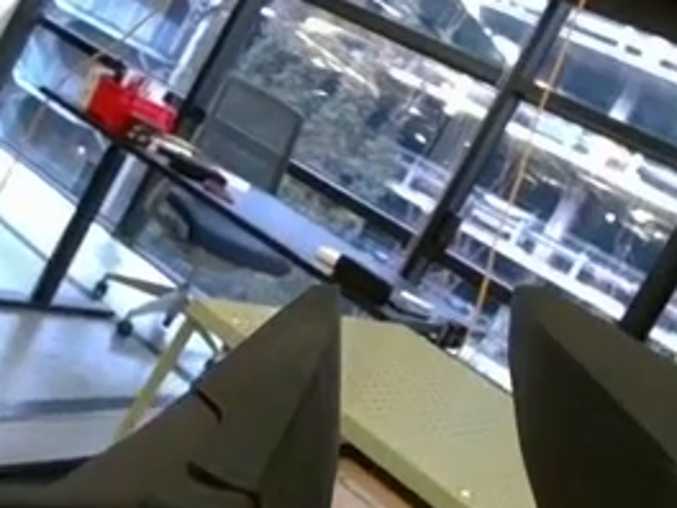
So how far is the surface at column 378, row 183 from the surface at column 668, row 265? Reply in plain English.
About 2.69 metres, straight-line.
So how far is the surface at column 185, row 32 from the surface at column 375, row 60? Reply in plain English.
About 1.17 metres, straight-line.
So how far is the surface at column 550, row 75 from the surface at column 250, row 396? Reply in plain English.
About 3.71 metres, straight-line.
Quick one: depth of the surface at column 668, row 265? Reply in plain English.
Looks like 1.27 metres.
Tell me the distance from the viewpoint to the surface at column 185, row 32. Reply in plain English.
About 4.48 metres from the camera.
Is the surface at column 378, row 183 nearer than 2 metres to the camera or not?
no
